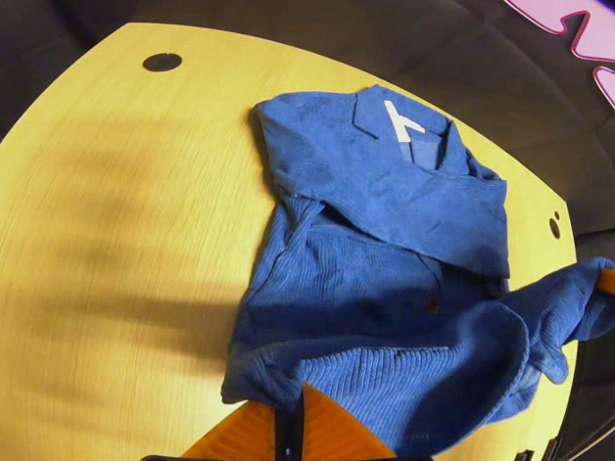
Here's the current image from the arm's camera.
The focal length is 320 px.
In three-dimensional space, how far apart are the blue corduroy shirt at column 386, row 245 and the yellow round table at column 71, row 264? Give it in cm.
Looks like 32.8 cm.
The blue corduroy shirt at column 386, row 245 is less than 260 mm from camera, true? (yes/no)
No.
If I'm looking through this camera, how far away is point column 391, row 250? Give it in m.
It's about 0.354 m away.
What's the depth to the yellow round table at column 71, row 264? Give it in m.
It's 0.231 m away.
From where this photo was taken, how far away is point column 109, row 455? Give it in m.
The camera is 0.165 m from point column 109, row 455.
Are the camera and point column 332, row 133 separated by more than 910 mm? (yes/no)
No.
